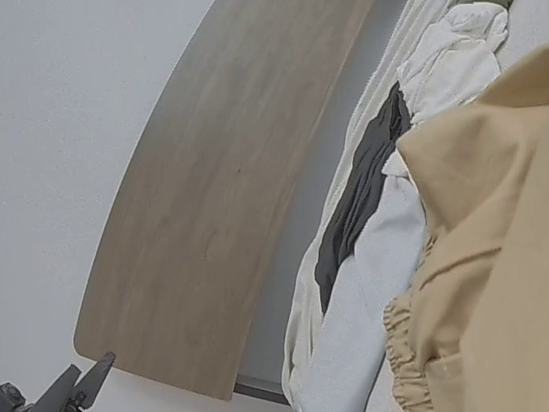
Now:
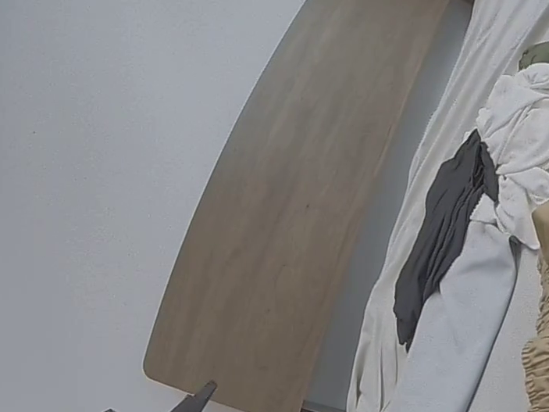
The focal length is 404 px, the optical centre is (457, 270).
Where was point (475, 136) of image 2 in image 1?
[396, 86]
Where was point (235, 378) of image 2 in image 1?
[165, 353]
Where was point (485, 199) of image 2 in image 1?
[398, 152]
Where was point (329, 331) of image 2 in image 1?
[262, 301]
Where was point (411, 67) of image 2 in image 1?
[352, 26]
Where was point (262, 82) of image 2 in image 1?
[194, 42]
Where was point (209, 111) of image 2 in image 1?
[140, 74]
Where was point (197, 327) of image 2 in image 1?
[126, 300]
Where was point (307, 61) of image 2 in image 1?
[242, 19]
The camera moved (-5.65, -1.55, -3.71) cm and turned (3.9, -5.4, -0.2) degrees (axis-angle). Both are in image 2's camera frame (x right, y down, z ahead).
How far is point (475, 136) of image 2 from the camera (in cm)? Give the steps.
Match in image 1: (396, 86)
Lens distortion: too large to triangulate
Depth: about 56.0 cm
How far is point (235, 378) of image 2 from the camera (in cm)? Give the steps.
Match in image 1: (165, 353)
Lens distortion: too large to triangulate
Depth: about 85.5 cm
